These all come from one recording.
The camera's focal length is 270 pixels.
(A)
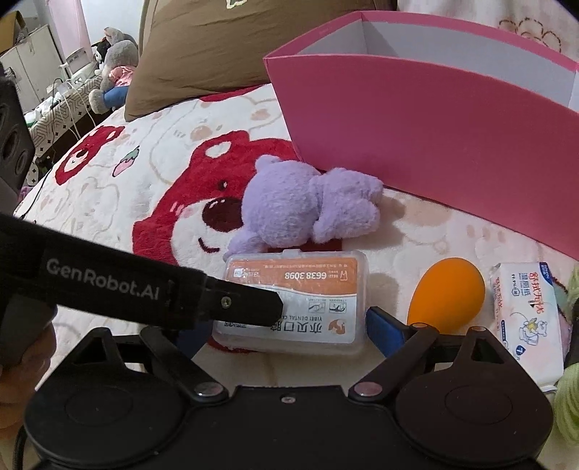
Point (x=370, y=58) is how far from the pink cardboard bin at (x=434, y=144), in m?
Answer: Roughly 0.067 m.
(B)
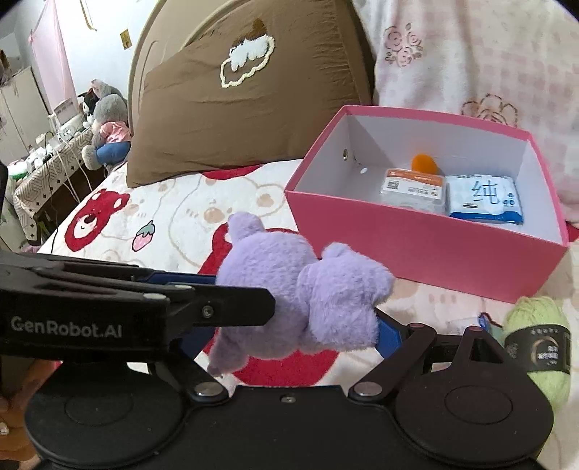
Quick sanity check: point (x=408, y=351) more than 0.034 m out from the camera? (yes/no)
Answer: Yes.
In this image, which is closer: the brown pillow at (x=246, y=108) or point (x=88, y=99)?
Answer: The brown pillow at (x=246, y=108).
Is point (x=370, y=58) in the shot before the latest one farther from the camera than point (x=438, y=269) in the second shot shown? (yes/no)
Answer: No.
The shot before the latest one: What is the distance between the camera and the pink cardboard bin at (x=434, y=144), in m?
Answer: Roughly 0.143 m.
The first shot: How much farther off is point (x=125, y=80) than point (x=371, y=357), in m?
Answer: Roughly 0.663 m.
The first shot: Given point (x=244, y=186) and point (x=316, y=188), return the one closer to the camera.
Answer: Point (x=316, y=188).
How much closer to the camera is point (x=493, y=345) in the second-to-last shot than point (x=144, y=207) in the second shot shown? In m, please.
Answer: 0.474 m.
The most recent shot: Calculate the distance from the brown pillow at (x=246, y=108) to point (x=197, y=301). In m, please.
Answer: Roughly 0.442 m.
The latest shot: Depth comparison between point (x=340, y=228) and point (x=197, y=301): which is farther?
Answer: Point (x=340, y=228).
